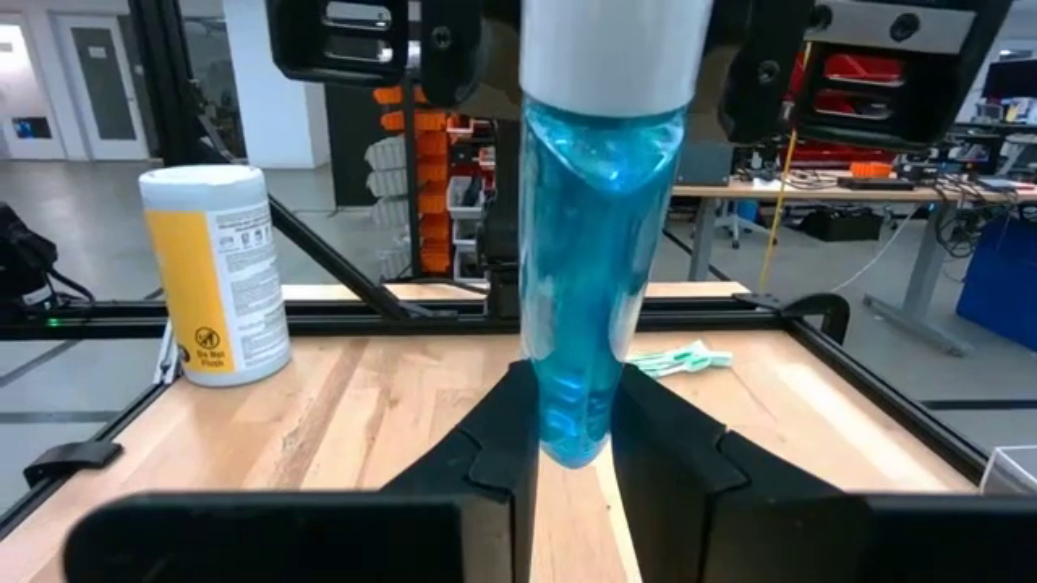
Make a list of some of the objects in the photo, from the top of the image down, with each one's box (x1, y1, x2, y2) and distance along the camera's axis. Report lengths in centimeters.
1. clear plastic container: [365, 136, 407, 172], 261.3 cm
2. orange storage bin: [418, 157, 449, 183], 253.8 cm
3. white yellow wipes canister: [139, 165, 290, 387], 48.1 cm
4. clear plastic container: [366, 168, 408, 198], 265.3 cm
5. wooden desk: [672, 178, 1037, 356], 277.8 cm
6. orange storage bin: [418, 181, 447, 214], 260.2 cm
7. blue box: [956, 219, 1037, 351], 270.5 cm
8. wooden desk: [0, 332, 972, 583], 50.2 cm
9. mint green plastic clip: [629, 340, 732, 379], 58.6 cm
10. clear plastic container: [980, 445, 1037, 496], 33.3 cm

